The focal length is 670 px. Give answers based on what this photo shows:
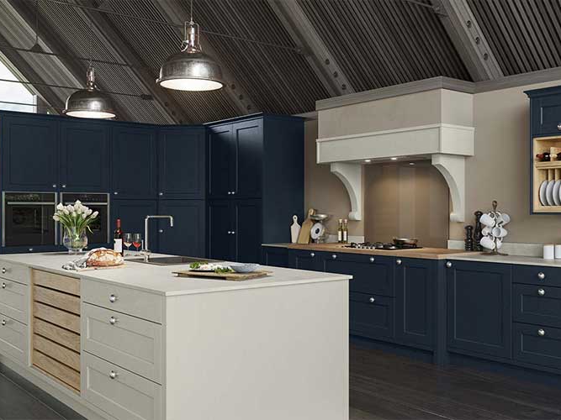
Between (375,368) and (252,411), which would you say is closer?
(252,411)

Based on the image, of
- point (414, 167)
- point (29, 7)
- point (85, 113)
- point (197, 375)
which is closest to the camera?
point (197, 375)

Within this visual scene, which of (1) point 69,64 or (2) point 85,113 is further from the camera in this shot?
(1) point 69,64

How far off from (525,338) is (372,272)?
1.56 m

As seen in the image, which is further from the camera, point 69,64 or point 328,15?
point 69,64

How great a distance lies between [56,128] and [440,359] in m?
4.92

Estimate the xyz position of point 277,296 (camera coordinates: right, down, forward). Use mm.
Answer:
(-13, 468, 3592)

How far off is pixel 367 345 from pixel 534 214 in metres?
1.95

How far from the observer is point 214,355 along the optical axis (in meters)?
3.36

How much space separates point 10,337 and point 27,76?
783 centimetres

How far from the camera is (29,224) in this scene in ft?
24.5

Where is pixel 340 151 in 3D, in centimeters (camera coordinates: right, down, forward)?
(60, -59, 667)

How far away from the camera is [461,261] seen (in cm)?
545

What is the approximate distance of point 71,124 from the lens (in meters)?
7.75

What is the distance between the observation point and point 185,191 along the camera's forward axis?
27.8ft

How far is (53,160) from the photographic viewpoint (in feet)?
25.1

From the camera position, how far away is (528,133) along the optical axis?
5525 mm

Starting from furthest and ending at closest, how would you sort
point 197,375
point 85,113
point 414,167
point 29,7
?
point 29,7 → point 414,167 → point 85,113 → point 197,375

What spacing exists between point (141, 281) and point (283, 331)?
2.65ft

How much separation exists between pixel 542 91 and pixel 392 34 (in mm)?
1824

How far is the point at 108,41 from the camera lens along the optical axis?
375 inches

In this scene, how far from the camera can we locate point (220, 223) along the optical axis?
323 inches

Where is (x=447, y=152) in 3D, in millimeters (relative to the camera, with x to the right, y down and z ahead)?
(1447, -498, 5727)
